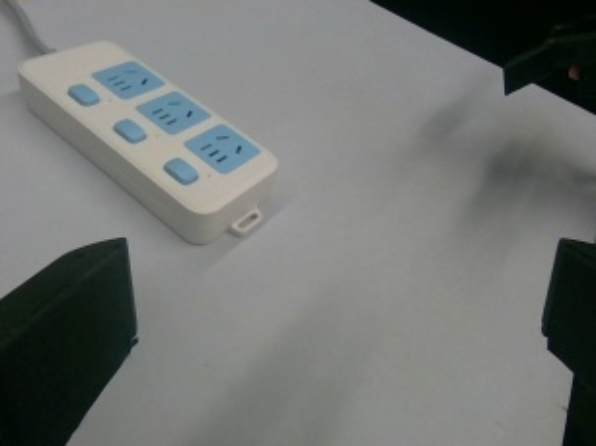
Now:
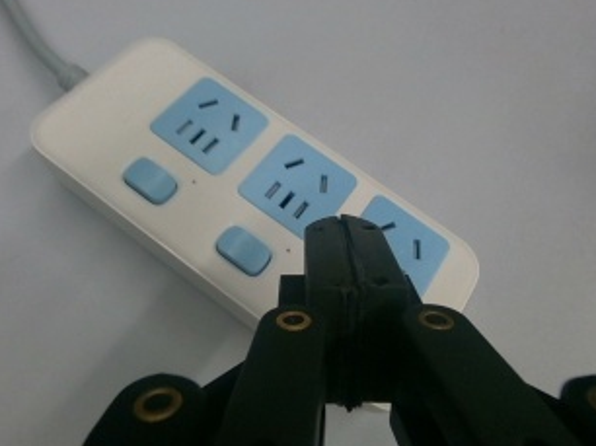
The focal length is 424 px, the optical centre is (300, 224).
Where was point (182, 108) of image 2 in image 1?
[113, 70]
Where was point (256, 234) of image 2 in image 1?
[140, 127]
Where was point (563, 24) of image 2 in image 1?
[387, 92]
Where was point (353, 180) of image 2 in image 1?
[208, 115]
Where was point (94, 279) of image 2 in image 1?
[34, 154]
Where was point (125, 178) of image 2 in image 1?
[69, 91]
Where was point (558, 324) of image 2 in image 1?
[344, 228]
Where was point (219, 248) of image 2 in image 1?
[115, 127]
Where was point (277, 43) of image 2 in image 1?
[190, 71]
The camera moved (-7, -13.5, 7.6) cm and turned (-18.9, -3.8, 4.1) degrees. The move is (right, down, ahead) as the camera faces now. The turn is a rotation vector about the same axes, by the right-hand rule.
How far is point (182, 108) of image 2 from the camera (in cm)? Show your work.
Match in image 1: (113, 70)
Lens distortion: small
Corrected for the turn = (113, 70) rotated by (18.9, 3.8, -4.1) degrees = (96, -92)
Parallax in y = -92 - 108 = -200 px
Pixels from centre = -92 - 224 = -316 px
Depth = (focal length * move down - pixels from centre * move ahead) / parallax = (424 * (-13.5) - (-316) * 7.6) / (-200) = (-5724 - (-2401.6)) / (-200) = -3322.4 / (-200) = 16.6 cm
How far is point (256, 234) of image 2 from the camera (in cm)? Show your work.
Match in image 1: (140, 127)
Lens distortion: small
Corrected for the turn = (140, 127) rotated by (18.9, 3.8, -4.1) degrees = (139, -21)
Parallax in y = -21 - 234 = -255 px
Pixels from centre = -21 - 224 = -245 px
Depth = (focal length * move down - pixels from centre * move ahead) / parallax = (424 * (-13.5) - (-245) * 7.6) / (-255) = (-5724 - (-1862)) / (-255) = -3862 / (-255) = 15.1 cm
